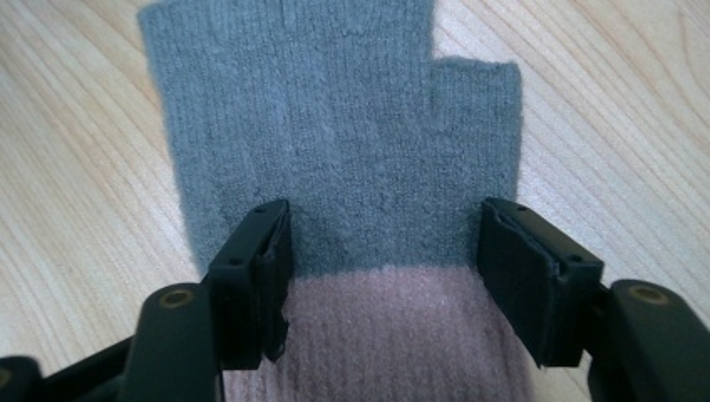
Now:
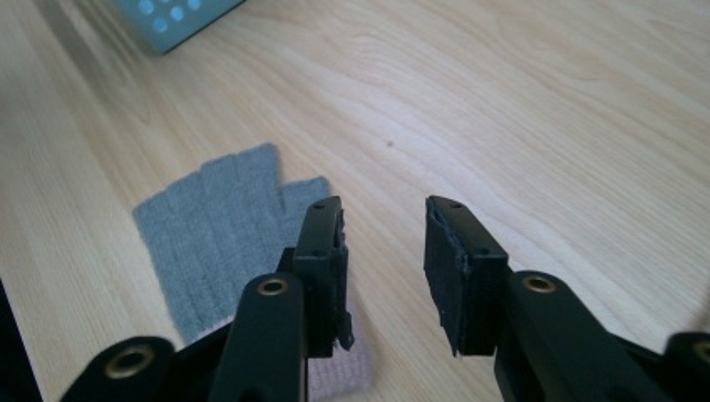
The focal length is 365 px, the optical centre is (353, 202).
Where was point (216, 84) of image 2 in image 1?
[53, 110]
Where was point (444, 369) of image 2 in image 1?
out of view
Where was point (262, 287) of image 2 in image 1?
on the gripper
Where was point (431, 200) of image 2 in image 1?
on the gripper
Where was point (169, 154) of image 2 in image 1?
out of view
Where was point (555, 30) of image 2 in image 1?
out of view
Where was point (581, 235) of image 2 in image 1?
out of view
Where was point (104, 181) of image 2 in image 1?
out of view
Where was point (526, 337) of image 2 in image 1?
on the gripper
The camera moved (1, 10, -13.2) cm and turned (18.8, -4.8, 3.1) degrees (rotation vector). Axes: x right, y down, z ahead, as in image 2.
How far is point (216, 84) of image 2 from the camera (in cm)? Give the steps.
In image 1: (53, 110)
Lens distortion: small
Corrected for the turn = (53, 110) rotated by (-18.8, 4.8, -3.1) degrees = (105, 248)
Parallax in y = 248 - 84 = 164 px
Pixels from centre = 248 - 202 = 46 px
Depth = (focal length * move down - pixels from centre * move ahead) / parallax = (365 * 10 - 46 * (-13.2)) / 164 = (3650 - (-607.2)) / 164 = 4257.2 / 164 = 26.0 cm
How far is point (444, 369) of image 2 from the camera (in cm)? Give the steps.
In image 1: out of view, so can't triangulate
Estimated depth: about 16.9 cm
